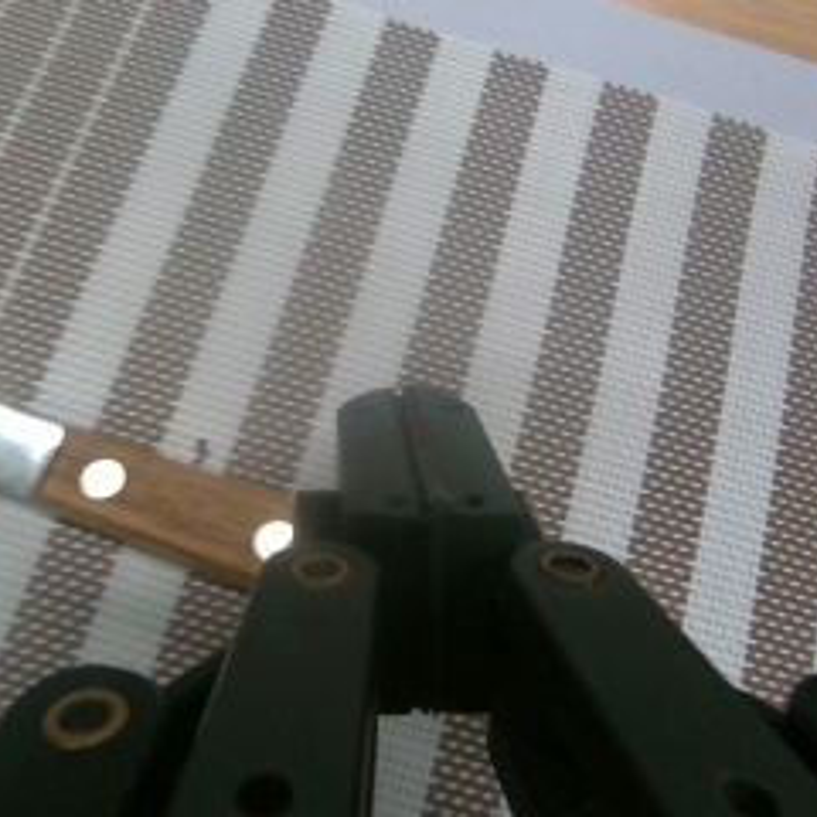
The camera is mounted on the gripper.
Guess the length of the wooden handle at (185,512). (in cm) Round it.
It measures roughly 3 centimeters.
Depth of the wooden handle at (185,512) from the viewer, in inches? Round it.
Close to 4 inches.
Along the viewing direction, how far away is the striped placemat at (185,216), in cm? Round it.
Estimated at 13 centimeters.
